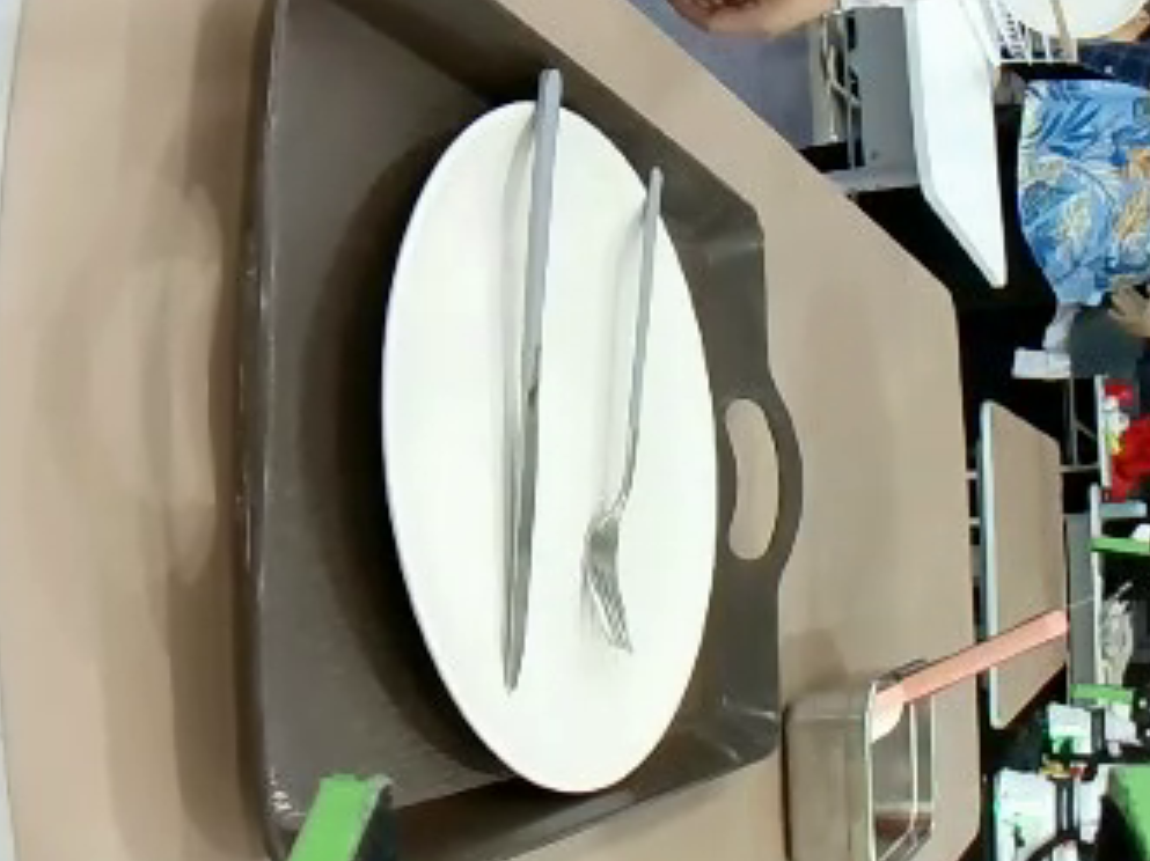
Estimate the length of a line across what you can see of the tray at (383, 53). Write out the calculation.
Actual size ~ 28.5 cm
Opposite edges: (521, 26), (521, 852)
Apparent size = 852 - 26 = 826 px
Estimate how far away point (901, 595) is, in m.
1.038
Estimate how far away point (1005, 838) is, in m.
2.200
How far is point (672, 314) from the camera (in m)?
0.563
